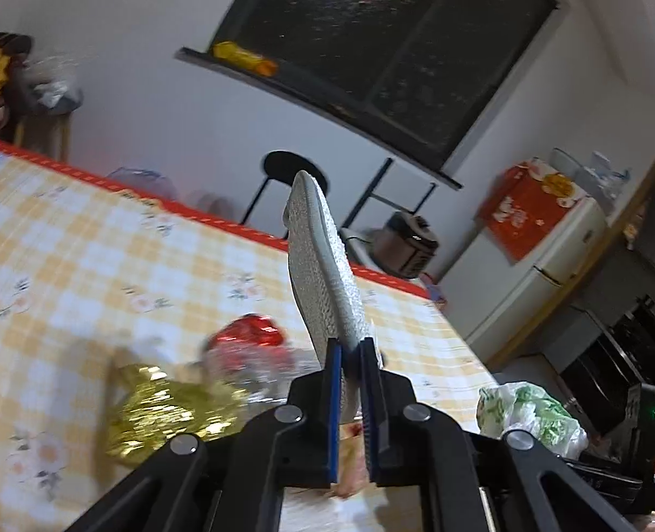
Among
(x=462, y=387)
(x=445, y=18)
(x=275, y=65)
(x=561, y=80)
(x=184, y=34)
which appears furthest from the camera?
(x=561, y=80)

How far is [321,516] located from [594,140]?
103.26 inches

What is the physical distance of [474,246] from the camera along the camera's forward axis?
76.26 inches

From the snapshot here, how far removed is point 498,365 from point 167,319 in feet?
7.84

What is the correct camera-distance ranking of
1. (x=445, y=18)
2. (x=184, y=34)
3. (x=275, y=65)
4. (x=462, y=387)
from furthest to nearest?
(x=445, y=18)
(x=275, y=65)
(x=184, y=34)
(x=462, y=387)

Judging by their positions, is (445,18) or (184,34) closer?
(184,34)

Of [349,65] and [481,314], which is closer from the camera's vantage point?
[349,65]

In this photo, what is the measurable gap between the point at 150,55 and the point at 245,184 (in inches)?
27.92

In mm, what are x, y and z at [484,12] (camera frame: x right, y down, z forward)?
(796, -1343, 1218)

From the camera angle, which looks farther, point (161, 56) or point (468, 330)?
point (468, 330)

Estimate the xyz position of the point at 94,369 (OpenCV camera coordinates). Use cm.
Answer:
(-24.6, 10.7, 27.3)

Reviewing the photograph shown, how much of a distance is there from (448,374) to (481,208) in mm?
1667

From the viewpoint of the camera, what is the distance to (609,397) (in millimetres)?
2249

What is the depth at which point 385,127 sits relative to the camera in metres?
1.56

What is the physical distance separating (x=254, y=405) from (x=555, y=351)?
3722mm

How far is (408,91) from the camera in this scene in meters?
1.49

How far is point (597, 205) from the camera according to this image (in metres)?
1.32

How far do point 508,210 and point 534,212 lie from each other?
0.568 ft

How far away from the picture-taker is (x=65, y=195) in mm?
417

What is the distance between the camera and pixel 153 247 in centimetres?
46.2

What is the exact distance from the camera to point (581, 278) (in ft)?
5.64

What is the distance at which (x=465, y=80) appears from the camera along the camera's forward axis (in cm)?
151.9

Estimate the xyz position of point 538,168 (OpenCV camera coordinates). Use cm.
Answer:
(123.6, -57.8, 161.3)
